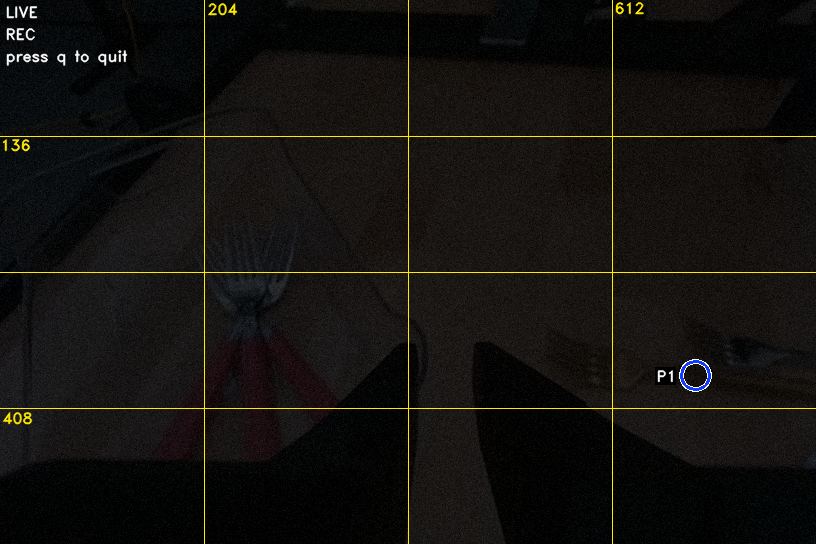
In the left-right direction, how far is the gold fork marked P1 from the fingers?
Roughly 6.5 in to the right.
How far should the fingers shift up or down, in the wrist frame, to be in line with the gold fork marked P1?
Move 3.8 in down.
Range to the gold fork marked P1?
11.2 in, roughly.
